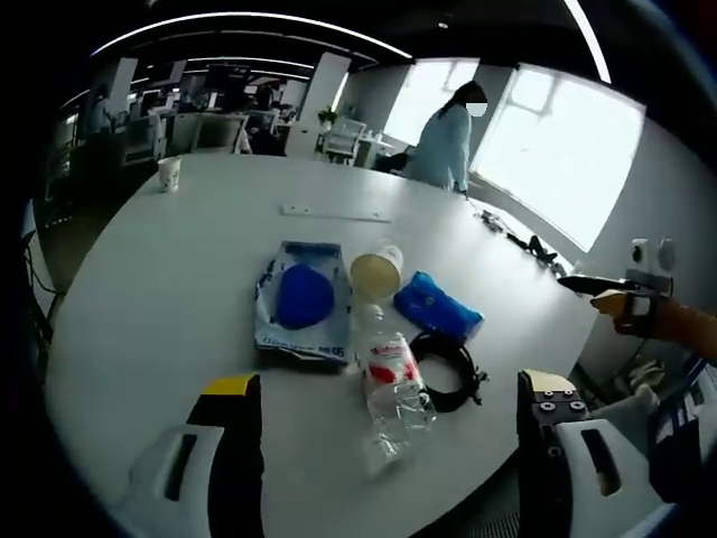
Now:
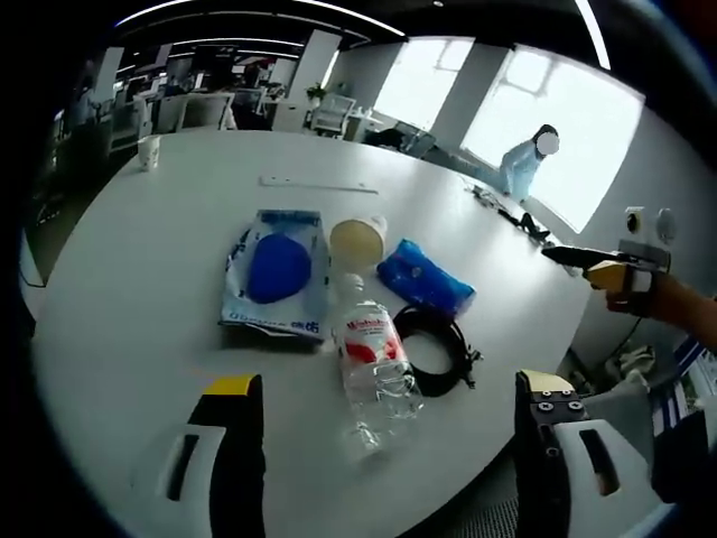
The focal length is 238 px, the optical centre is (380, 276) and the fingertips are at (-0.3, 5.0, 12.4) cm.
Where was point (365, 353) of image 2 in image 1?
[387, 374]
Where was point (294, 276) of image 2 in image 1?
[318, 305]
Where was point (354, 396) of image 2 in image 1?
[376, 411]
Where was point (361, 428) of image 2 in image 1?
[382, 439]
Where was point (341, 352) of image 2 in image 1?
[364, 374]
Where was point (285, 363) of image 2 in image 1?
[311, 383]
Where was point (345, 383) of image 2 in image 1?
[368, 401]
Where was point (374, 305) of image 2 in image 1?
[394, 333]
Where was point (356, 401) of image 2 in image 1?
[378, 416]
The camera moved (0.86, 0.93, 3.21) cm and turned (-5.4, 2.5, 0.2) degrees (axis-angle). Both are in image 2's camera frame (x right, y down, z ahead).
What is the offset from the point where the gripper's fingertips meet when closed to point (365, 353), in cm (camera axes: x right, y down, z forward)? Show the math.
Match in image 1: (387, 374)
Lens distortion: small
With the camera's turn undone = (387, 374) rotated by (5.4, -2.5, -0.2) degrees = (377, 349)
Shift in x = 377 - 365 = 12 px
Pixels from centre = 377 - 380 = -3 px
Depth = (focal length · move right - pixels from centre · move ahead) / shift = (238 · 0.86 - (-3) · 3.21) / 12 = (204.68 - (-9.63)) / 12 = 214.31 / 12 = 17.9 cm
Right of the camera ≈ -1.2 cm
Down from the camera ≈ 6.0 cm
From the fingertips = (right, down, depth) - fingertips = (-1.2, 6.0, 17.9) - (-0.3, 5.0, 12.4) = (-0.9, 1.0, 5.5) cm
Between the fingers? no
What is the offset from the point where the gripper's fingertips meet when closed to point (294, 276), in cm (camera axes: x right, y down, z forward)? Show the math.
Match in image 1: (318, 305)
Lens distortion: too large to triangulate
Depth ≈ 26.3 cm
Right of the camera ≈ -10.1 cm
Down from the camera ≈ -0.1 cm
From the fingertips = (right, down, depth) - fingertips = (-10.1, -0.1, 26.3) - (-0.3, 5.0, 12.4) = (-9.8, -5.1, 13.9) cm
Between the fingers? no
